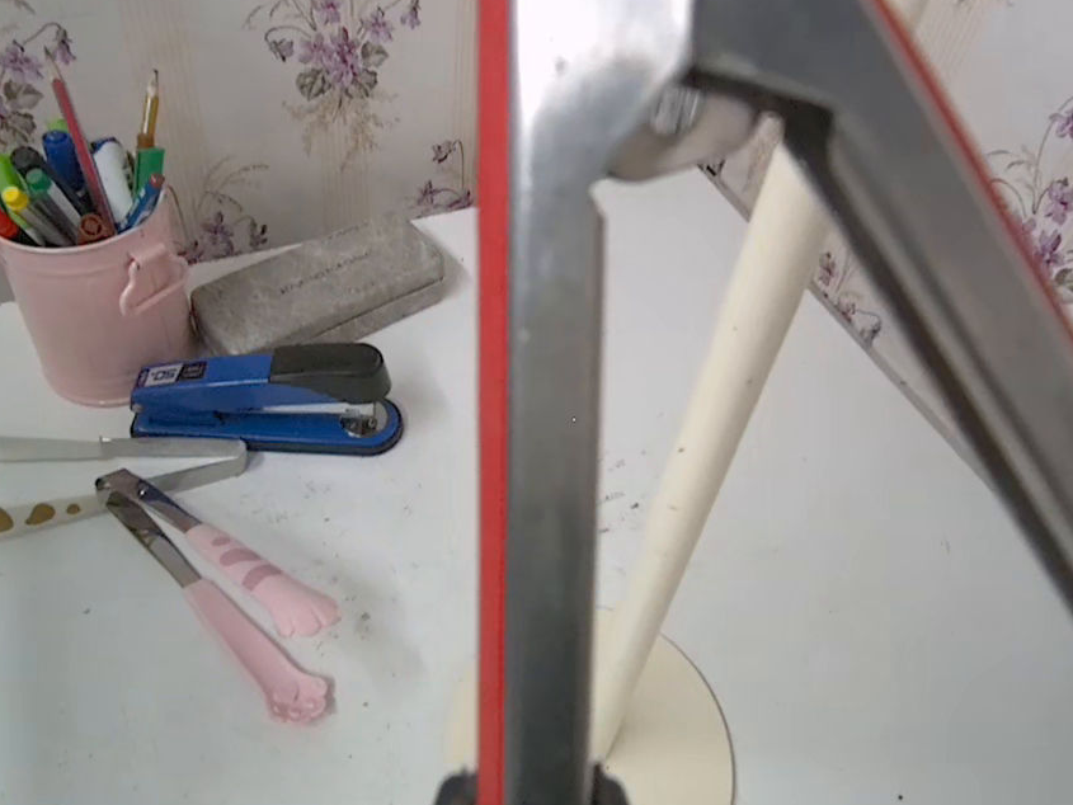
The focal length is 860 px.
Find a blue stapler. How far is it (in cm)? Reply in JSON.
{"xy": [300, 396], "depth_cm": 49.7}
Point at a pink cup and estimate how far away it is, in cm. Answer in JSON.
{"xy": [97, 296], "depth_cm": 46.8}
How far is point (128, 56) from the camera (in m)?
0.564
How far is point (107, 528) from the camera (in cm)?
47.0
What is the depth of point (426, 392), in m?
0.561
